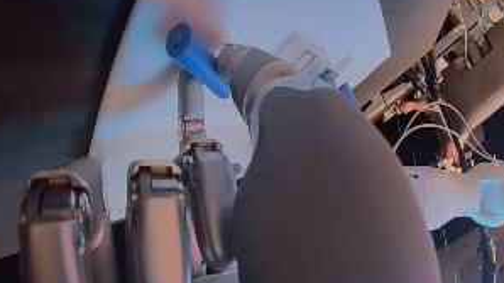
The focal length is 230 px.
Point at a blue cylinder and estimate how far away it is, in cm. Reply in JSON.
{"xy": [183, 46], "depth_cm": 9.6}
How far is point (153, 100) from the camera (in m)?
0.132
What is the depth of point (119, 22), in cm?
8.5
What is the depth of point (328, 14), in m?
0.148
